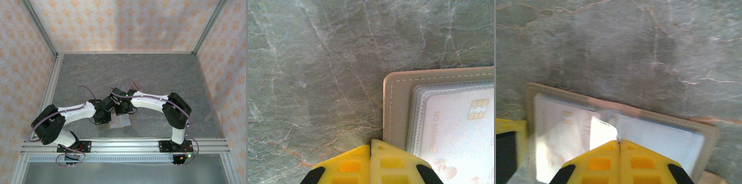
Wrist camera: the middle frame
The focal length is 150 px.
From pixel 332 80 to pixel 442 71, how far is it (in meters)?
0.054

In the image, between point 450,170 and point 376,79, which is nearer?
point 376,79

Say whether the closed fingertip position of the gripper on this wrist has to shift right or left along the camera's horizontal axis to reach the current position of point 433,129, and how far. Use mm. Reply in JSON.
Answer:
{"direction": "right", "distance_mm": 33}

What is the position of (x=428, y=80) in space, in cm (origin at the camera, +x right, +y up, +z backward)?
(3.0, 0.6, -7.6)

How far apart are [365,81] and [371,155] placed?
0.036 metres

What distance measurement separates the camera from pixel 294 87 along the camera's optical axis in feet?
0.237

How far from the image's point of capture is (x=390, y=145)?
0.082 m

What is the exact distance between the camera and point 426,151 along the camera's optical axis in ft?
0.282

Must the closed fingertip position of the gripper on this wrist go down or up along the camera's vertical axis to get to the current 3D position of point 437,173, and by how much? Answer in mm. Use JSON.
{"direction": "down", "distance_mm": 17}

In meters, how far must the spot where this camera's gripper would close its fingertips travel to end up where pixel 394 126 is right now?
0.022

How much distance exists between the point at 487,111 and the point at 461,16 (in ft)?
0.168

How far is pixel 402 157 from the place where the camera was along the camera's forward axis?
0.230 feet

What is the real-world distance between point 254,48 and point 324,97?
3.6 centimetres

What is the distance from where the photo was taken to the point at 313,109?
0.257ft

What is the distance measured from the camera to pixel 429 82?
0.076m

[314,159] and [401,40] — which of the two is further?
[314,159]

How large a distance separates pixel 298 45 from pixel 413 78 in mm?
55

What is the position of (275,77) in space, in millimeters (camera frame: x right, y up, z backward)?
(-43, 7, -69)

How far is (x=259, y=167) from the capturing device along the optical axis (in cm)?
9.1

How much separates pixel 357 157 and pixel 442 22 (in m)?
0.073

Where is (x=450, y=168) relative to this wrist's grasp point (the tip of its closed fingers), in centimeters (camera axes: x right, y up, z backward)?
(4.9, -1.3, 0.0)

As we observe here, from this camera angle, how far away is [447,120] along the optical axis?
3.08 inches

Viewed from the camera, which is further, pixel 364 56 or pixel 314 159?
pixel 314 159

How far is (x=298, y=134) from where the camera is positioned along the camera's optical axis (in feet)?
0.276

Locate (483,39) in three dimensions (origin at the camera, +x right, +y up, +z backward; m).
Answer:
(0.054, 0.025, -0.071)
